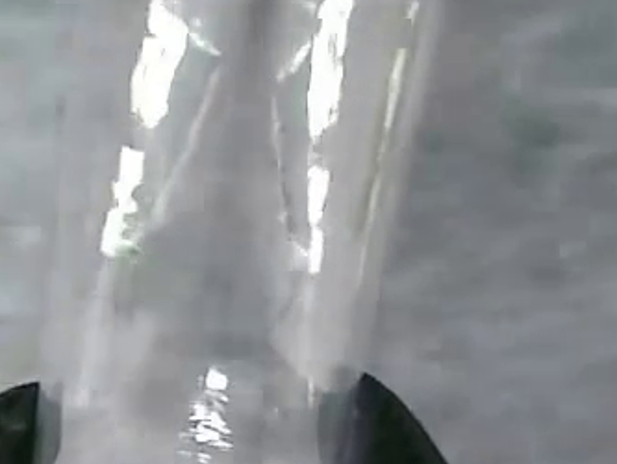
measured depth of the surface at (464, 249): 13.3 centimetres
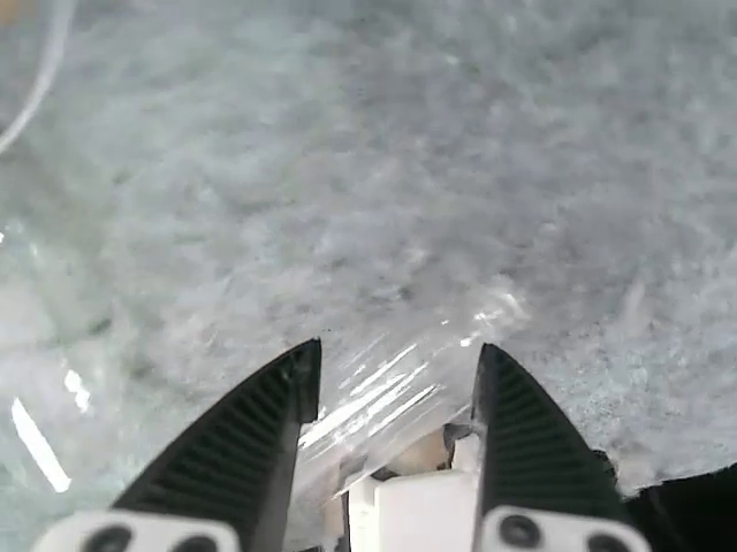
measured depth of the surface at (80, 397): 22.6 centimetres
